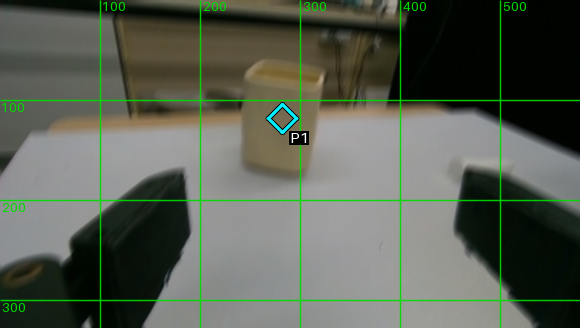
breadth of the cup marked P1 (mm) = 81
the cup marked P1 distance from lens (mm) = 309
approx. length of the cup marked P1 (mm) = 130
